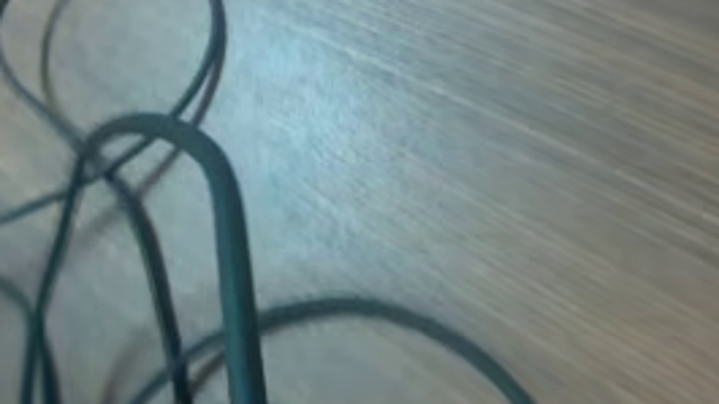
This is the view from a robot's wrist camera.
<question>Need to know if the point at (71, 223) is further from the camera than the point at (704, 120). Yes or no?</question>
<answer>Yes</answer>
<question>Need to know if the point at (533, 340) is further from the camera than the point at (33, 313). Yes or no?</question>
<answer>No</answer>
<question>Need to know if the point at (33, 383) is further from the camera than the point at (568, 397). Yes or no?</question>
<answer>Yes</answer>
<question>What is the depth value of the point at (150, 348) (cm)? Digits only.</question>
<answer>26.2</answer>
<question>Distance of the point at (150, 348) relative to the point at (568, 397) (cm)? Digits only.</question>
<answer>11.9</answer>
